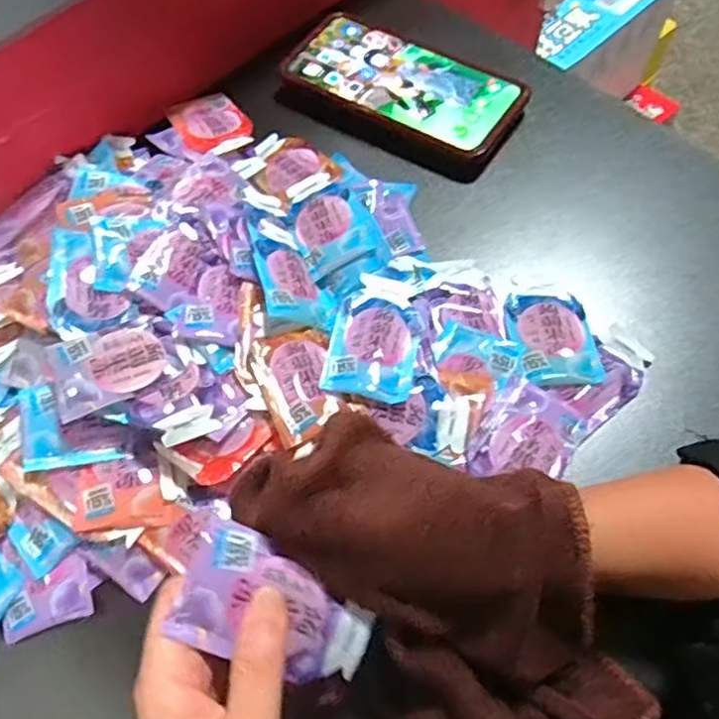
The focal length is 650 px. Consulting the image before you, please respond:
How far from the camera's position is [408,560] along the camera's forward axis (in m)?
0.252

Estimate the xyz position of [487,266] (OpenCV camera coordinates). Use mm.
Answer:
(80, -58, 417)

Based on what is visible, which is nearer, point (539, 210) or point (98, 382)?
point (98, 382)

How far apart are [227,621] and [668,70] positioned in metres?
2.086

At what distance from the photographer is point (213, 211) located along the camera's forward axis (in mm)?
398

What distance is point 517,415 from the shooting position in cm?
34.8

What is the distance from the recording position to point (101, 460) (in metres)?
0.334

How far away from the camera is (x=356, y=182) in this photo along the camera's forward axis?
42.8 centimetres

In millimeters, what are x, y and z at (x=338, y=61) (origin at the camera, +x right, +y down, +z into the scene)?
(-16, -218, 485)

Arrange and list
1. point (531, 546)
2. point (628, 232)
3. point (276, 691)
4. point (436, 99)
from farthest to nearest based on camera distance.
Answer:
point (436, 99), point (628, 232), point (531, 546), point (276, 691)

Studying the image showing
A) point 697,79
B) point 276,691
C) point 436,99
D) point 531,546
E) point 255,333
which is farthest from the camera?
point 697,79

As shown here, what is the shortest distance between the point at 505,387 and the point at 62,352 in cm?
23.6

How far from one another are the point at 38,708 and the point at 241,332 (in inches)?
11.77

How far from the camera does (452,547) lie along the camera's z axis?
25.1 centimetres

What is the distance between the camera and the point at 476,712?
0.888 ft

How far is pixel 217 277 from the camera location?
378mm

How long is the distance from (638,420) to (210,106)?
14.45 inches

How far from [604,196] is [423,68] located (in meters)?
0.159

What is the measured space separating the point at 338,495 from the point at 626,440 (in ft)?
0.563

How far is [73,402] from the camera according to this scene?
32.3cm

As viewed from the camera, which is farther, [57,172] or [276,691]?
[57,172]

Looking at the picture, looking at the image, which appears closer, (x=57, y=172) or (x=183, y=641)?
(x=183, y=641)

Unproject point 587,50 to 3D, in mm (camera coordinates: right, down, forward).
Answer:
(323, -440, 955)
